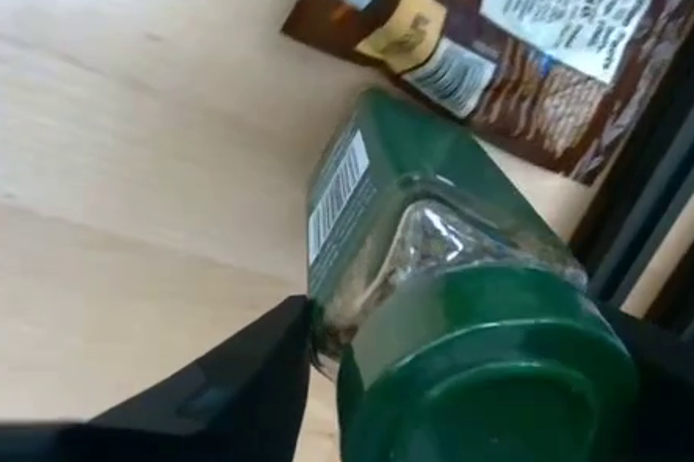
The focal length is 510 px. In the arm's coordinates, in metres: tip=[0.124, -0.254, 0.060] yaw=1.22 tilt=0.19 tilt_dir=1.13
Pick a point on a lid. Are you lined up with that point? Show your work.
Lid: at (486, 407)
Spot straight below the gripper: (432, 320)
Gap right in the picture ≈ -0.004 m
Gap up in the picture ≈ 0.011 m (measured parallel to the ground, though from here the point appears below the landing spot)
Picture right, in the arm's axes = (cos(yaw), sin(yaw)) = (cos(1.22), sin(1.22)) = (0.344, 0.939)
Picture up, in the arm's axes = (-sin(yaw), cos(yaw)) = (-0.939, 0.344)
Move = gap right * picture right + gap up * picture up = -0.004 * (0.344, 0.939) + 0.011 * (-0.939, 0.344) = (-0.012, 0.000) m
New position = tip + move = (0.124, -0.254) + (-0.012, 0.000) = (0.112, -0.254) m
Distance to move = sqrt((-0.012)^2 + 0.000^2) = 0.012 m
Lined up (within 0.02 m)? 0.012 < 0.02, so yes
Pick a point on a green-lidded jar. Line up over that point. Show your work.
Green-lidded jar: at (415, 267)
Spot straight below the gripper: (432, 320)
Gap right in the picture ≈ -0.010 m
Gap up in the picture ≈ 0.023 m
Picture right, in the arm's axes = (cos(yaw), sin(yaw)) = (cos(1.22), sin(1.22)) = (0.344, 0.939)
Picture up, in the arm's axes = (-sin(yaw), cos(yaw)) = (-0.939, 0.344)
Move = gap right * picture right + gap up * picture up = -0.010 * (0.344, 0.939) + 0.023 * (-0.939, 0.344) = (-0.025, -0.001) m
New position = tip + move = (0.124, -0.254) + (-0.025, -0.001) = (0.099, -0.255) m
Distance to move = sqrt((-0.025)^2 + (-0.001)^2) = 0.025 m
Already lined up (within 0.02 m)? 0.025 >= 0.02, so no
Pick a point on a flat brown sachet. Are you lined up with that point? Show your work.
Flat brown sachet: at (556, 32)
Spot straight below the gripper: (432, 320)
Gap right in the picture ≈ 0.055 m
Gap up in the picture ≈ 0.059 m
Picture right, in the arm's axes = (cos(yaw), sin(yaw)) = (cos(1.22), sin(1.22)) = (0.344, 0.939)
Picture up, in the arm's axes = (-sin(yaw), cos(yaw)) = (-0.939, 0.344)
Move = gap right * picture right + gap up * picture up = 0.055 * (0.344, 0.939) + 0.059 * (-0.939, 0.344) = (-0.036, 0.072) m
New position = tip + move = (0.124, -0.254) + (-0.036, 0.072) = (0.088, -0.182) m
Distance to move = sqrt((-0.036)^2 + 0.072^2) = 0.080 m
Lined up (within 0.02 m)? 0.080 >= 0.02, so no
